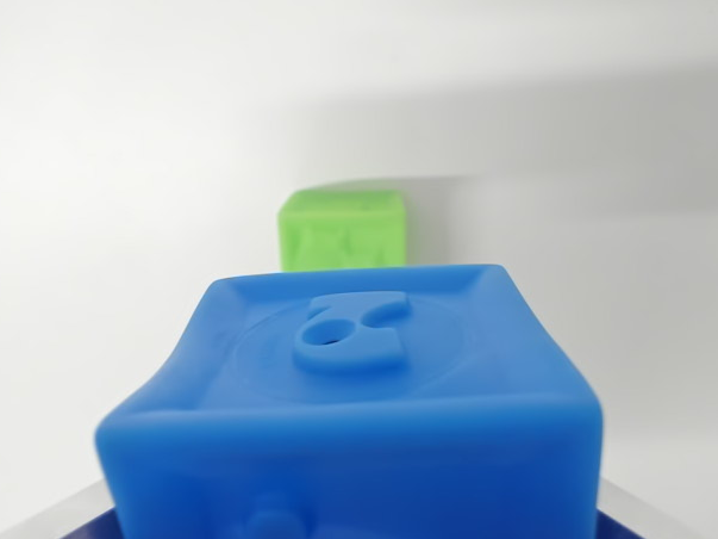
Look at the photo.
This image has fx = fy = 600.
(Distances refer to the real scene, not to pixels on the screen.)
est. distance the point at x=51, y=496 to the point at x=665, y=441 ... 35 cm
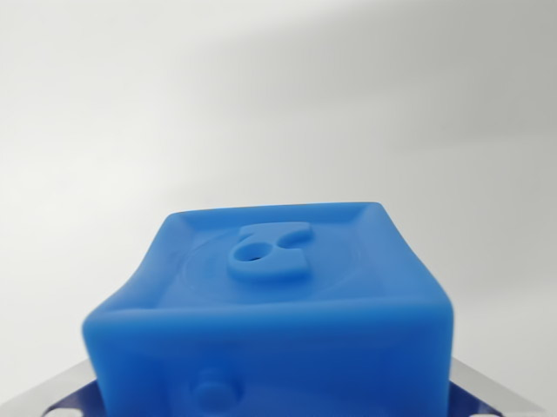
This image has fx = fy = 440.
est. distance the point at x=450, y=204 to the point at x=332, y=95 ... 10 cm
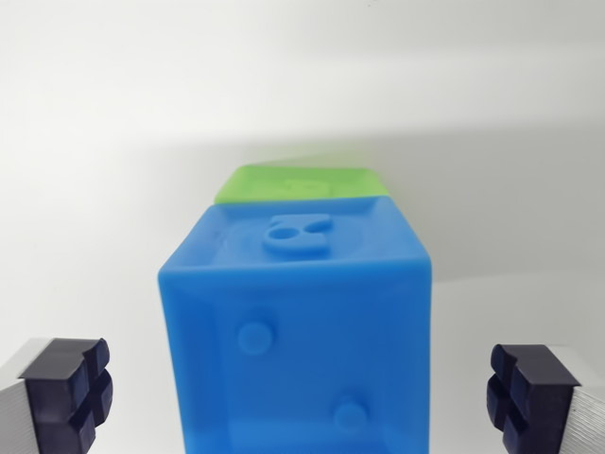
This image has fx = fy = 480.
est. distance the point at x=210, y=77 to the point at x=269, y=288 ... 11 cm
